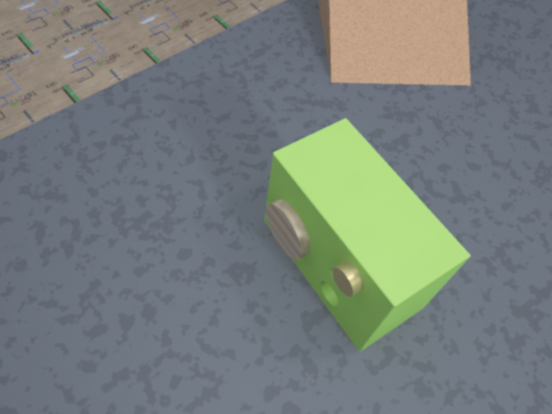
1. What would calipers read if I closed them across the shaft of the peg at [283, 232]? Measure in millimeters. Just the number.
38
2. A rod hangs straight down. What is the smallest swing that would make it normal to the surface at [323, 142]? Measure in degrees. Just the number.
0
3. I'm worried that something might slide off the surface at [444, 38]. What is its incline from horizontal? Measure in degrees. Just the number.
27
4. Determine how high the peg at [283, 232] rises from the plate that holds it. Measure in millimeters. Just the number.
7
